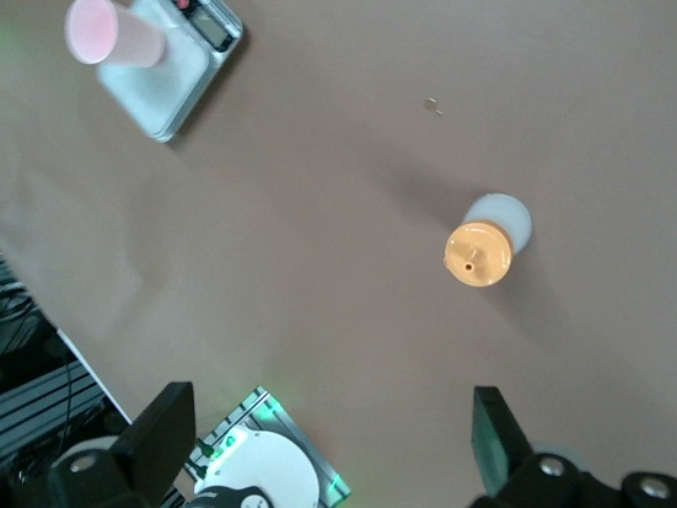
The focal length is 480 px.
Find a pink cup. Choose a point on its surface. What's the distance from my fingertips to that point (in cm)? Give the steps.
Where the fingertips would meet: pixel (338, 395), depth ≈ 16.4 cm
Pink cup: pixel (105, 32), depth ≈ 53.3 cm
Forward = object depth − fingertip depth = 53.3 − 16.4 = 36.9 cm
Right of the fingertips ≈ -28.8 cm
Down from the fingertips ≈ -27.4 cm
Total distance = √(forward² + right² + down²) = √(36.9² + (-28.8)² + (-27.4)²) = 54.2 cm
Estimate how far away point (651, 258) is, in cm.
48.1
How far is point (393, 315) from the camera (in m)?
0.591
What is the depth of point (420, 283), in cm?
57.3
